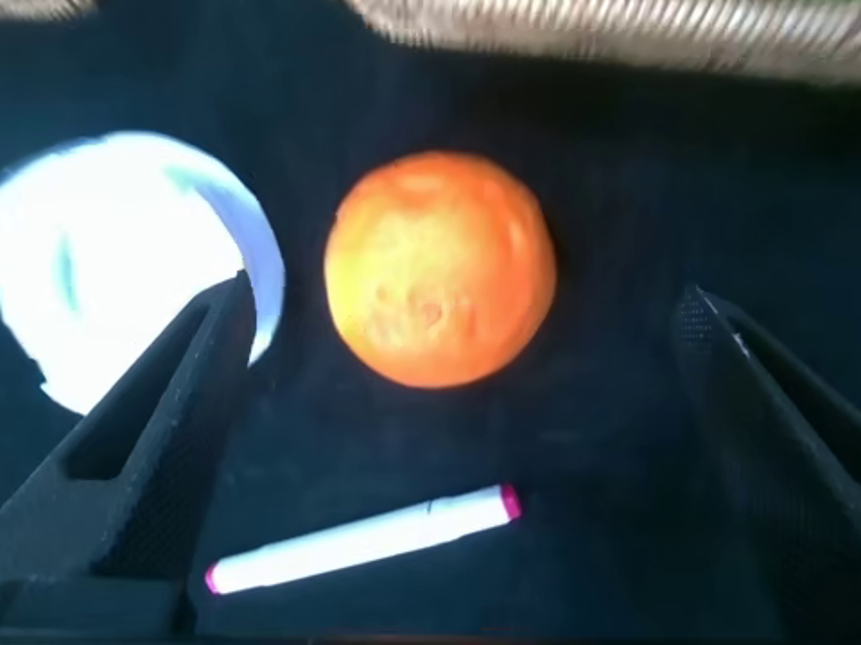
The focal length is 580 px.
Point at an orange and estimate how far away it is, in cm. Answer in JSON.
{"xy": [442, 253], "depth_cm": 15.2}
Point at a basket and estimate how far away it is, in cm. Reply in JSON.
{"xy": [824, 42], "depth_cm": 12.7}
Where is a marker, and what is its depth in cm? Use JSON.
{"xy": [433, 522], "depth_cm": 24.9}
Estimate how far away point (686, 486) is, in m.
0.239
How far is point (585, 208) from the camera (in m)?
0.209
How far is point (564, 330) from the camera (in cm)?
22.4
